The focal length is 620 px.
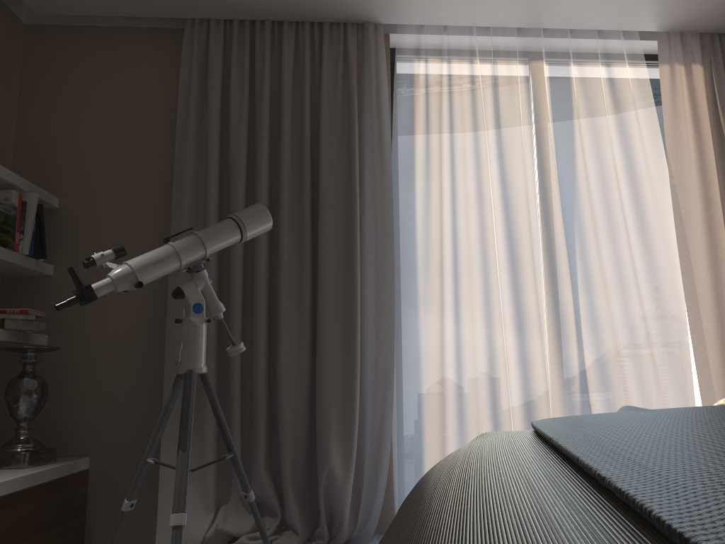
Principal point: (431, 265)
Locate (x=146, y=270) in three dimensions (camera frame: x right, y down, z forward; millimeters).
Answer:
(-967, 15, 2115)

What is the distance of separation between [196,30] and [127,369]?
1.68m

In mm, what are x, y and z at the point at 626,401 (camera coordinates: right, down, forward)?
(943, 658, 3011)

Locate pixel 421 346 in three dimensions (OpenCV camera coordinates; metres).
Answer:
(-0.05, 0.38, 2.96)

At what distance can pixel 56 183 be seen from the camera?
300 cm

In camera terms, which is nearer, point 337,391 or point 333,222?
point 337,391

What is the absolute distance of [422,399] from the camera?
2.91 m

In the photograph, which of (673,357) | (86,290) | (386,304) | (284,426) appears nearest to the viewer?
(86,290)

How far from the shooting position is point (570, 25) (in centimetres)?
328

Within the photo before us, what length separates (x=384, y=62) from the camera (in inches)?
125

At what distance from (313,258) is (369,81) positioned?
37.1 inches

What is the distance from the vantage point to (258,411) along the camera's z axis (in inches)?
106

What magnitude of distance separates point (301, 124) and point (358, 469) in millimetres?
1663

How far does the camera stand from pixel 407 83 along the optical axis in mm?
3193

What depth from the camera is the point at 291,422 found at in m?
2.68

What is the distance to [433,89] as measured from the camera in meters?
3.17

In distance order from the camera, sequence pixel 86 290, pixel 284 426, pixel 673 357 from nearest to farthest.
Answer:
1. pixel 86 290
2. pixel 284 426
3. pixel 673 357

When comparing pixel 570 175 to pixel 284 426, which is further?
pixel 570 175

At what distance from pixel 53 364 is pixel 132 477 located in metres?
0.63

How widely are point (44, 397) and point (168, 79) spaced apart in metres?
1.61

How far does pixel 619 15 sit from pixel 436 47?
950mm

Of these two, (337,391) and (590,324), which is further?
(590,324)

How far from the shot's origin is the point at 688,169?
3227mm
